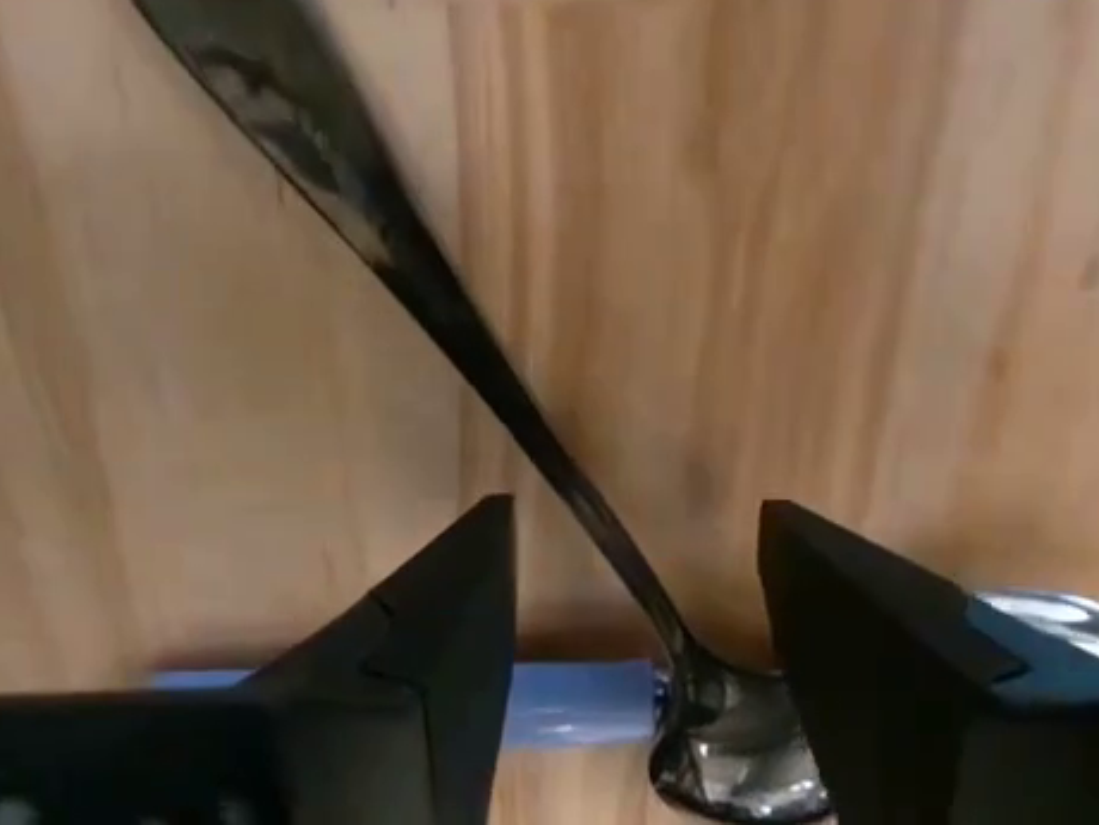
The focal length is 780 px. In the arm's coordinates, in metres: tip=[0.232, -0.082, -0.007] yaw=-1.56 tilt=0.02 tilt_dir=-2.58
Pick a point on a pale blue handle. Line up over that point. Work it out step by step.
Pale blue handle: pixel (579, 704)
Where the gripper would land: (658, 510)
Gap right in the image ~ -0.011 m
Gap up in the image ~ -0.031 m
Image right, in the arm's axes = (cos(yaw), sin(yaw)) = (cos(-1.56), sin(-1.56)) = (0.011, -1.000)
Image up, in the arm's axes = (-sin(yaw), cos(yaw)) = (1.000, 0.011)
Move = gap right * image right + gap up * image up = -0.011 * (0.011, -1.000) + (-0.031) * (1.000, 0.011) = (-0.031, 0.011) m
New position = tip + move = (0.232, -0.082) + (-0.031, 0.011) = (0.201, -0.071) m
Length of the move = sqrt((-0.031)**2 + 0.011**2) = 0.033 m
Lined up already (within 0.02 m)? 0.033 >= 0.02, so no
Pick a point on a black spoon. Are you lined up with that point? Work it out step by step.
Black spoon: pixel (732, 766)
Where the gripper would land: (658, 510)
Gap right in the image ~ 0.013 m
Gap up in the image ~ -0.042 m
Image right, in the arm's axes = (cos(yaw), sin(yaw)) = (cos(-1.56), sin(-1.56)) = (0.011, -1.000)
Image up, in the arm's axes = (-sin(yaw), cos(yaw)) = (1.000, 0.011)
Move = gap right * image right + gap up * image up = 0.013 * (0.011, -1.000) + (-0.042) * (1.000, 0.011) = (-0.042, -0.013) m
New position = tip + move = (0.232, -0.082) + (-0.042, -0.013) = (0.190, -0.095) m
Length of the move = sqrt((-0.042)**2 + (-0.013)**2) = 0.044 m
Lined up (within 0.02 m)? 0.044 >= 0.02, so no
